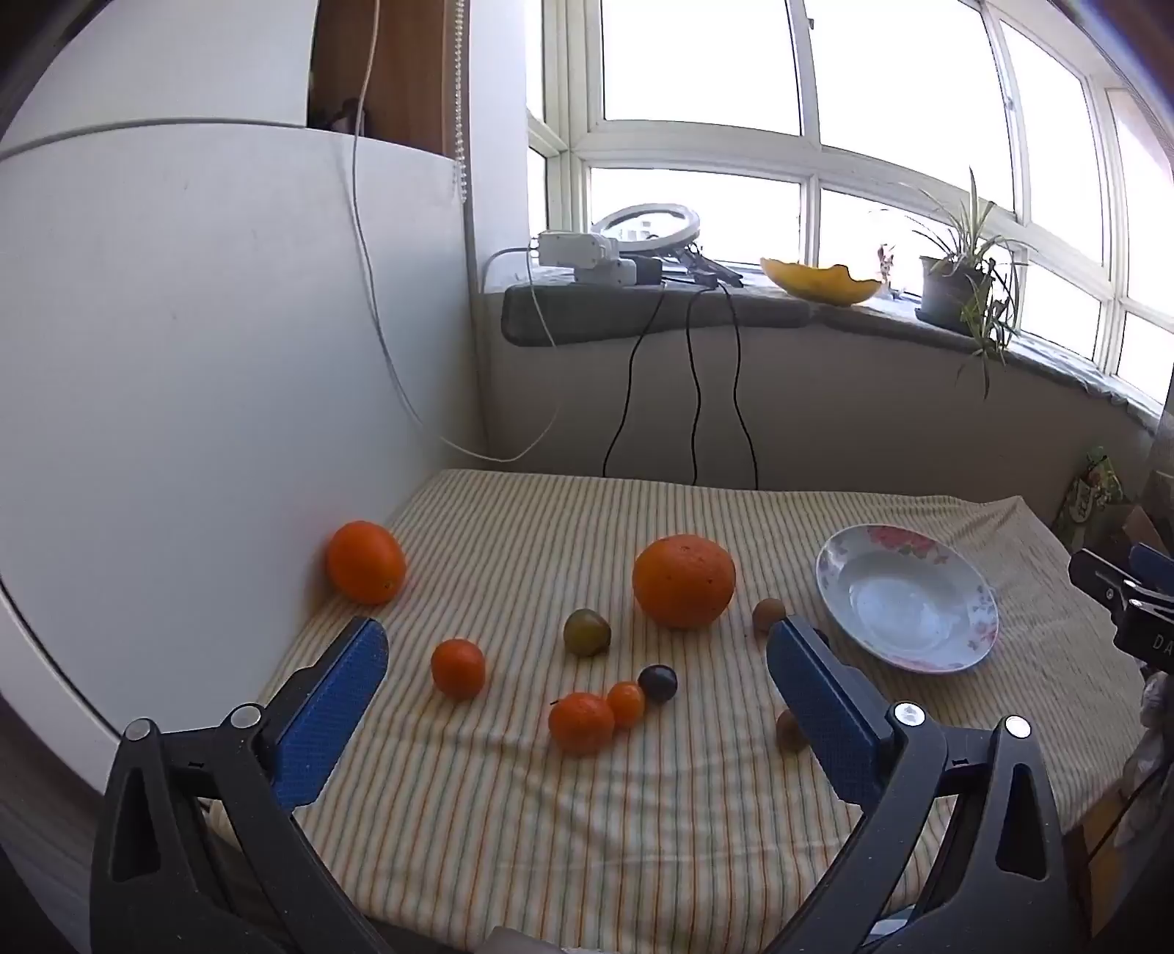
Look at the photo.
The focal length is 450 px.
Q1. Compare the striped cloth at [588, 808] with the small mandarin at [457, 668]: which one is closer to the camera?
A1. The striped cloth.

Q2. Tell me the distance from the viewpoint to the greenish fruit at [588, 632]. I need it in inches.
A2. Approximately 11.2 inches.

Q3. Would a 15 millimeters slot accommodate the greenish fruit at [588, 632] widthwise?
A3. No.

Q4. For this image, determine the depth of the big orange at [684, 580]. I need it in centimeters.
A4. Approximately 28.4 centimeters.

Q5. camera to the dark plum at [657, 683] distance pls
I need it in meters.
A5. Approximately 0.250 meters.

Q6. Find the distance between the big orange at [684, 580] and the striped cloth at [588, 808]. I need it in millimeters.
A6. Approximately 155 millimeters.

